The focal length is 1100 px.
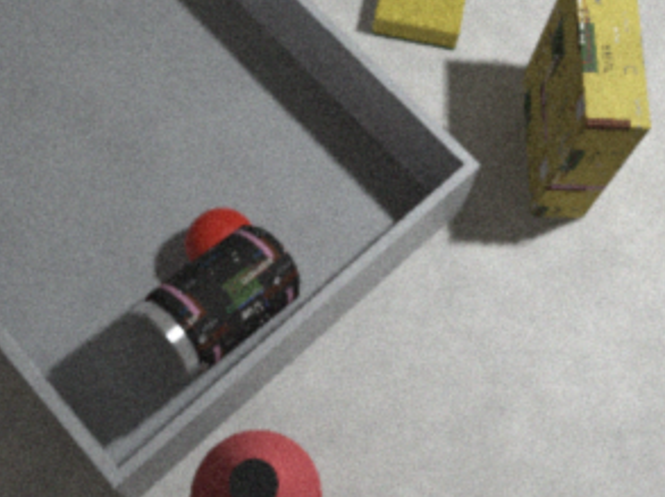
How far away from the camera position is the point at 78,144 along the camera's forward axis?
3.514 ft

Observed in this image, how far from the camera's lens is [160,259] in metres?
1.039

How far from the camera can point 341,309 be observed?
1.000m

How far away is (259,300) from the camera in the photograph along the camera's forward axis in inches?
35.58
